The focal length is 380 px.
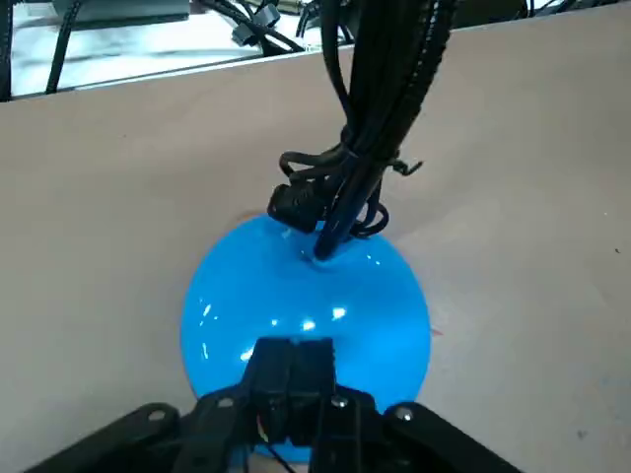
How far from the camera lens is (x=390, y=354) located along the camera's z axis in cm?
20.9

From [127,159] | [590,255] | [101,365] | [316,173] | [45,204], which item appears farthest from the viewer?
[590,255]

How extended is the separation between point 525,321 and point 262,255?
0.175 m

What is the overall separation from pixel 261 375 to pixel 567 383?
214 millimetres

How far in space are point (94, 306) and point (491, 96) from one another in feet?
1.115

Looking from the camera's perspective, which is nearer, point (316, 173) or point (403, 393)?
point (316, 173)

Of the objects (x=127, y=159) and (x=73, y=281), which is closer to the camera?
(x=73, y=281)

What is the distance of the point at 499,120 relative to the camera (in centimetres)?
31.9

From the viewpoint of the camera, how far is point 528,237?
275mm

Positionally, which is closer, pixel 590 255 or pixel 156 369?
pixel 156 369

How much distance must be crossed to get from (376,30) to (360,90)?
17mm

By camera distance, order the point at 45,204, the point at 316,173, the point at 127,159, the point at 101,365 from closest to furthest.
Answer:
the point at 316,173 → the point at 101,365 → the point at 45,204 → the point at 127,159

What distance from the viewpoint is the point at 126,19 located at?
0.291 metres

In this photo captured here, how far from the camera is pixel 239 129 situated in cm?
26.5

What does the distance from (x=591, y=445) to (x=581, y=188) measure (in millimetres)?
190

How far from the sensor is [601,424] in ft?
0.750

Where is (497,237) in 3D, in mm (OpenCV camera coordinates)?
(127, -2, 270)

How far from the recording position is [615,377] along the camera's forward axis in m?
0.243

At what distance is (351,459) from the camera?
0.258 feet

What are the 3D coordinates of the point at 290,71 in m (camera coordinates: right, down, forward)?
(-0.022, -0.132, 0.296)

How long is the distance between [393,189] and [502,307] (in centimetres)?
10.7

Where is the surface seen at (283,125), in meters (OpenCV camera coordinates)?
(-0.025, -0.083, 0.273)

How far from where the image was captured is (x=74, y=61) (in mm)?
270
